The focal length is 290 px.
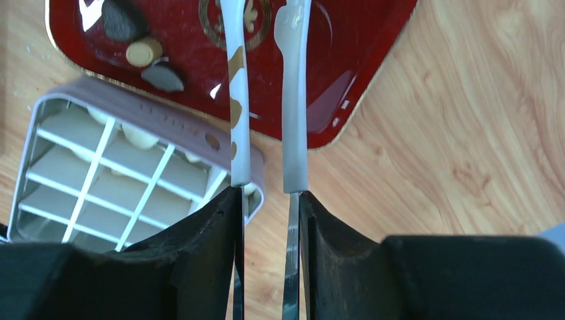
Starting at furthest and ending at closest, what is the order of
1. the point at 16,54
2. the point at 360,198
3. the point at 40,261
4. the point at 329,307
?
the point at 360,198 → the point at 16,54 → the point at 329,307 → the point at 40,261

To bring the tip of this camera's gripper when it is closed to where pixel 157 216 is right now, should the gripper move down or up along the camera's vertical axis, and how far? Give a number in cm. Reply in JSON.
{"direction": "down", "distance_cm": 3.6}

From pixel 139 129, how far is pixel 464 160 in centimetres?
31.8

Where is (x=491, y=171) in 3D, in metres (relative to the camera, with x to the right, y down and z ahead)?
(0.236, 0.014, 0.316)

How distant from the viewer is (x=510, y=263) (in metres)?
0.032

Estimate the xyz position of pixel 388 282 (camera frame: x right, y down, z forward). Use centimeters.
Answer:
(1.3, 1.5, 3.5)

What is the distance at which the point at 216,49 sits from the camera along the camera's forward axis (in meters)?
0.231

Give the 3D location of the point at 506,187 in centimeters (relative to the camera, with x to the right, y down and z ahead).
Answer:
(26.4, 3.3, 33.0)

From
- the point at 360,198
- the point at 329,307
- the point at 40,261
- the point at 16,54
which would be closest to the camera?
the point at 40,261

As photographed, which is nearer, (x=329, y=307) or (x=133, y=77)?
(x=329, y=307)

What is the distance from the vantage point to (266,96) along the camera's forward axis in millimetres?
256

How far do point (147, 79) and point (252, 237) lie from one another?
0.719ft

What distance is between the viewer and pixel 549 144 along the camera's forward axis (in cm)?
30.0

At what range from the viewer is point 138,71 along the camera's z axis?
23.4 centimetres

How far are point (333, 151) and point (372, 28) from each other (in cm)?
11.8

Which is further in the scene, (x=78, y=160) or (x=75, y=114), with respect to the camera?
(x=78, y=160)

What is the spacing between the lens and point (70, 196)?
278 mm

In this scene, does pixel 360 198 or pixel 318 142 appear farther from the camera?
pixel 360 198

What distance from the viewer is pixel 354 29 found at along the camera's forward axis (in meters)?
0.230

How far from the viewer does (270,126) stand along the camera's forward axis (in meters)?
0.266

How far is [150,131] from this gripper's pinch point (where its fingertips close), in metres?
0.116

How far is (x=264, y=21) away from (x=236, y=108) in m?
0.118

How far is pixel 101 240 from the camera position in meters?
0.300

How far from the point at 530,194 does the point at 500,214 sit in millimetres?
40

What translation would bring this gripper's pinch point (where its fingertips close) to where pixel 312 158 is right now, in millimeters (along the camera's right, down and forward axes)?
(39, -18, 147)

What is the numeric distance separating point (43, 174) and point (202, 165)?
0.421 ft

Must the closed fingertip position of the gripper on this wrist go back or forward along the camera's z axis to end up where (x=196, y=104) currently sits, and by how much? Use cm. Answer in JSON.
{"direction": "forward", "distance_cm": 9.3}
